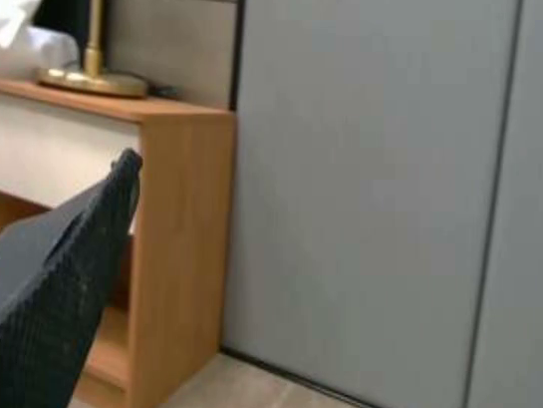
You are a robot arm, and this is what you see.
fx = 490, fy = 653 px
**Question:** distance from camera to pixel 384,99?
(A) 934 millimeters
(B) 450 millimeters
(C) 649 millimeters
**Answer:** A

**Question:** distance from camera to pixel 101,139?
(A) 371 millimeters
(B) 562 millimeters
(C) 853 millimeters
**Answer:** C

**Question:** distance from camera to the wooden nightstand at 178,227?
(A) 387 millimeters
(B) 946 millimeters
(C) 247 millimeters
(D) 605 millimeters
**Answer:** B

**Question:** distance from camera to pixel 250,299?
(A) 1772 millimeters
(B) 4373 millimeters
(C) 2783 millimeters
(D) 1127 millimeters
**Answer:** D

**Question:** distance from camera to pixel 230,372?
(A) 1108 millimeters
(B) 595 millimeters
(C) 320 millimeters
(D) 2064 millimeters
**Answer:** A

